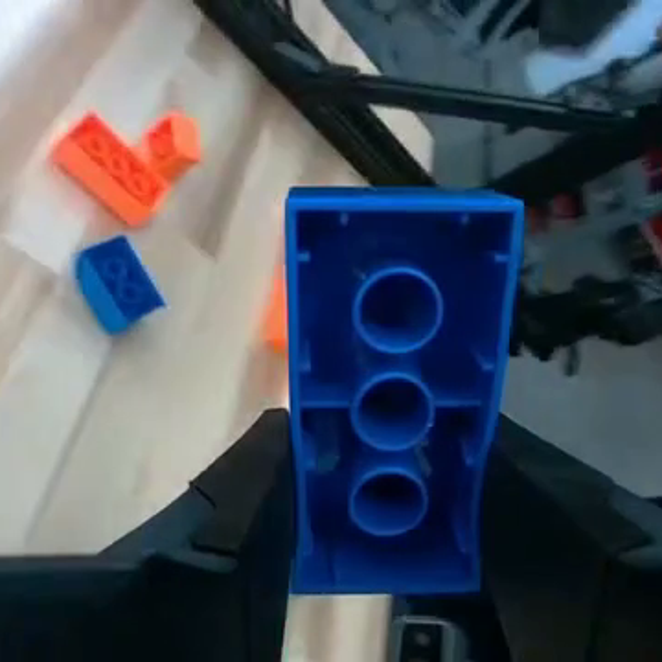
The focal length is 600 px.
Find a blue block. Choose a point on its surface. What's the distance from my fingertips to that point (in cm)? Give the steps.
Where the fingertips would meet: at (378, 441), depth ≈ 11.0 cm
Blue block: at (401, 254), depth ≈ 9.3 cm
Ahead = object depth - fingertip depth = 9.3 - 11.0 = -1.7 cm
Right of the fingertips ≈ 0.2 cm
Down from the fingertips ≈ -3.2 cm
Straight-line distance = √(ahead² + right² + down²) = √((-1.7)² + 0.2² + (-3.2)²) = 3.6 cm
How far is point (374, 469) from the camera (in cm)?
9.6
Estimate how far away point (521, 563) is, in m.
0.079
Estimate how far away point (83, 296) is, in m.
0.339
